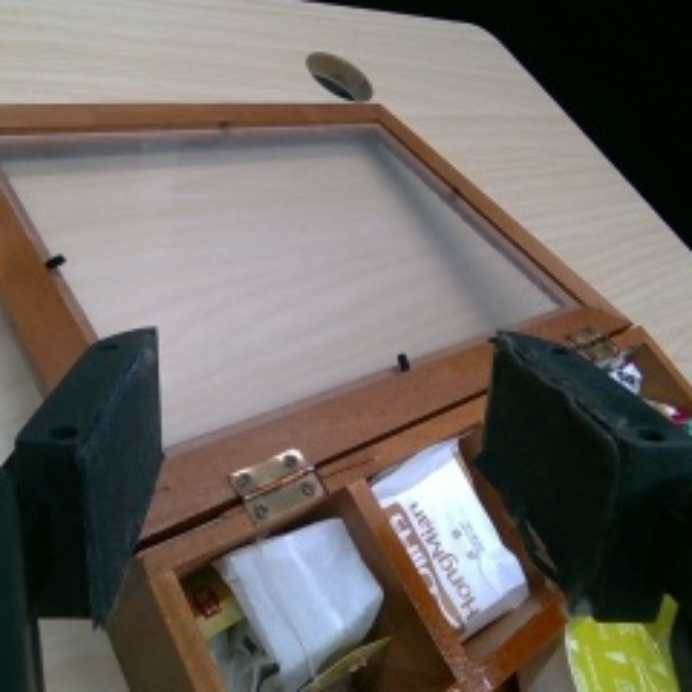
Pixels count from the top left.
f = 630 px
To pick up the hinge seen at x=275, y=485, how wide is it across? Just about 1.4 cm.
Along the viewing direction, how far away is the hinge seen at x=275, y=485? It's about 16.7 cm away.
